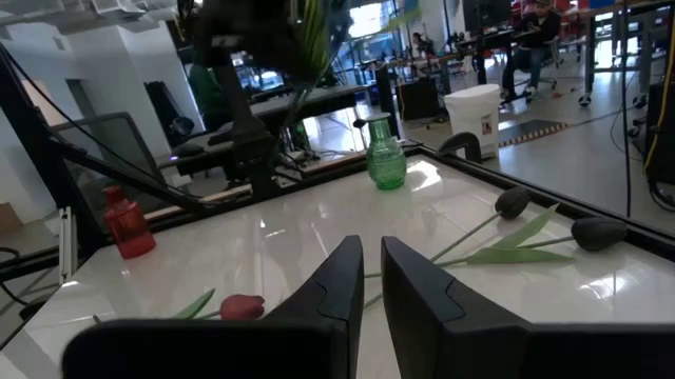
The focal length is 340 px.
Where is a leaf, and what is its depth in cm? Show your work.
Position in the image: (509, 242)
Endpoints: (501, 248), (554, 213)
Apparent size = √((554 - 501)² + (248 - 213)²) = 64 px
Physical size ≈ 6.8 cm
Distance = focal length · physical size / apparent size = 340 · 6.8 / 64 = 36.1 cm
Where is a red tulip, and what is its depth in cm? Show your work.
Position in the image: (243, 306)
Endpoints: (220, 307), (263, 307)
Apparent size = 263 - 220 = 43 px
Physical size ≈ 4.4 cm
Distance = focal length · physical size / apparent size = 340 · 4.4 / 43 = 34.8 cm
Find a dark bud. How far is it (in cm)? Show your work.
Position in the image: (598, 232)
Endpoints: (599, 218), (599, 250)
Apparent size = 250 - 218 = 32 px
Physical size ≈ 3.3 cm
Distance = focal length · physical size / apparent size = 340 · 3.3 / 32 = 35.1 cm
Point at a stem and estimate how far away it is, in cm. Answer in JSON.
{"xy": [567, 238], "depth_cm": 37.5}
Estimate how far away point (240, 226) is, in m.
0.638
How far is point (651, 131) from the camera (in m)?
2.028
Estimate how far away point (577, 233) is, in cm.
35.6
